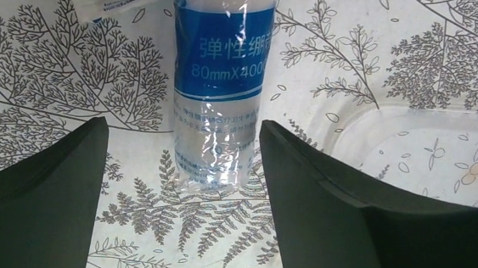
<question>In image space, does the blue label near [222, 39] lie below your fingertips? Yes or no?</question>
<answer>No</answer>
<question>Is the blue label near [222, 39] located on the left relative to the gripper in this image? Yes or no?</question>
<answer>No</answer>
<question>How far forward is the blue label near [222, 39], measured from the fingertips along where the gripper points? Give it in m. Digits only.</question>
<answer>0.006</answer>
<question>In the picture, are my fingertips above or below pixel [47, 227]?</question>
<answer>Above</answer>
